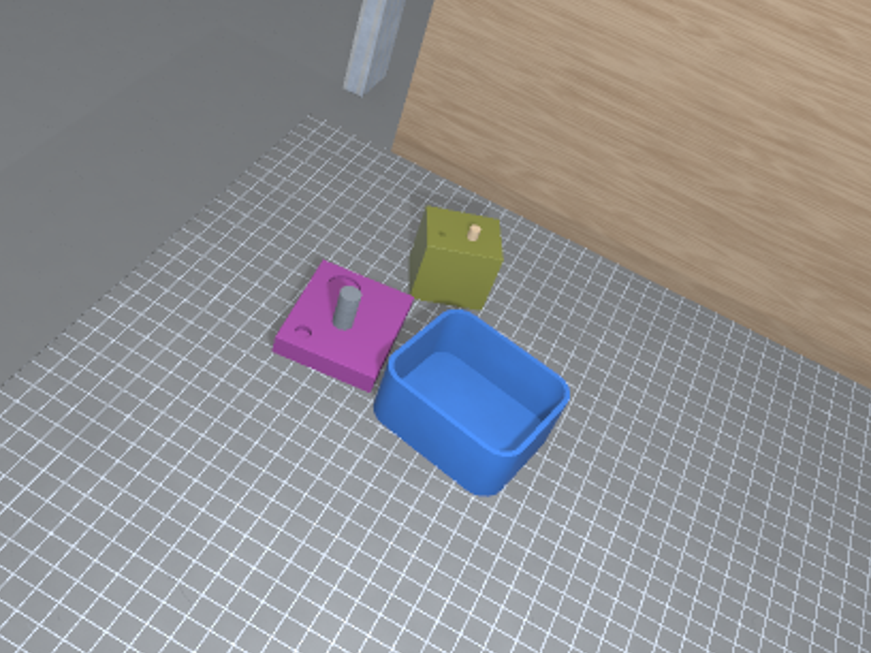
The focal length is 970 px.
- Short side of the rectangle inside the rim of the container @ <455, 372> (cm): 10.0 cm
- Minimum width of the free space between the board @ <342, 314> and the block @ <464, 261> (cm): 1.6 cm
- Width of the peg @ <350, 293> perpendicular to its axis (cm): 1.8 cm
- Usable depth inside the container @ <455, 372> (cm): 4.9 cm
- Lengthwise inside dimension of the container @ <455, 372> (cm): 11.7 cm
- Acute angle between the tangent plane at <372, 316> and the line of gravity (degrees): 90 deg
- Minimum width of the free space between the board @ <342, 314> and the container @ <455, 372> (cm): 0.6 cm
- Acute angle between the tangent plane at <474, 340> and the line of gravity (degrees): 0 deg
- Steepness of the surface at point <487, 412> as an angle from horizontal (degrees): 0 deg
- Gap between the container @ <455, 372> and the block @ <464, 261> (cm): 5.9 cm
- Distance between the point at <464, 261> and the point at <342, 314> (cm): 12.6 cm
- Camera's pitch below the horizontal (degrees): 44 deg
